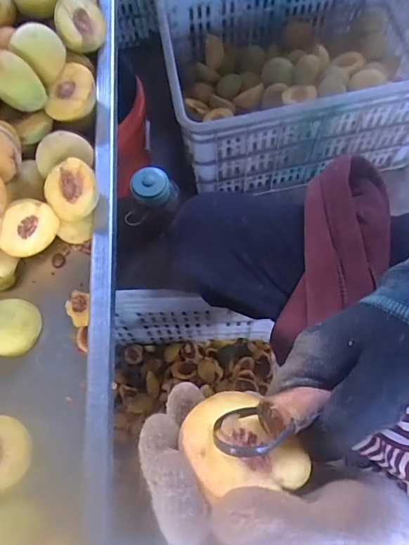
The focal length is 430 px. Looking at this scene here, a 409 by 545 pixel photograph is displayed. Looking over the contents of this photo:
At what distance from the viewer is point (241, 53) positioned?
1038mm

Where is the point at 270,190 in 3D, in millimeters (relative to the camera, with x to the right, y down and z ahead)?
(158, -195, 1021)

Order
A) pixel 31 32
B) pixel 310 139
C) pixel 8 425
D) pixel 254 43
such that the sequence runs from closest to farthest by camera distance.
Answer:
pixel 8 425 < pixel 31 32 < pixel 310 139 < pixel 254 43

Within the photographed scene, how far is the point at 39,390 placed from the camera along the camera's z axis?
0.458 metres

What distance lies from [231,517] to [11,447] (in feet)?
1.010

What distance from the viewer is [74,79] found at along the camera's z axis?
1.571 ft

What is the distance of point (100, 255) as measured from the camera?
1.435 feet

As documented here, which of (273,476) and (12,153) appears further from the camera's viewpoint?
(12,153)

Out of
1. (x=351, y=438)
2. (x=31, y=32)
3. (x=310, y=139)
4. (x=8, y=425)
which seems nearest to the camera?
(x=351, y=438)

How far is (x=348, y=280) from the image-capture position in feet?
1.447

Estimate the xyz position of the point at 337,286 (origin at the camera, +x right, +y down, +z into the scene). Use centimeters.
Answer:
(13.8, 1.4, 44.3)

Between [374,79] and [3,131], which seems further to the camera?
[374,79]

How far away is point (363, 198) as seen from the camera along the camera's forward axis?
1.506 feet

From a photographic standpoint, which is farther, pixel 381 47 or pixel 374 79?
pixel 381 47

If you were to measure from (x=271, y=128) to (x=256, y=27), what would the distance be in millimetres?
395

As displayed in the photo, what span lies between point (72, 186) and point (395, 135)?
773mm

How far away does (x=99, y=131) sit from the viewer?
1.632 feet

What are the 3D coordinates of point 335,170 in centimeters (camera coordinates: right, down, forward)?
(13.5, -10.6, 44.2)

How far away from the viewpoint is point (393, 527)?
0.194 meters

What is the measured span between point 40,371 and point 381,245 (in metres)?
0.386

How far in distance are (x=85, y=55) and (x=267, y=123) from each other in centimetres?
37.5

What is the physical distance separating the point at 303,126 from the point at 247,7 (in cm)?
36.2

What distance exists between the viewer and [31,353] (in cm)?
46.9
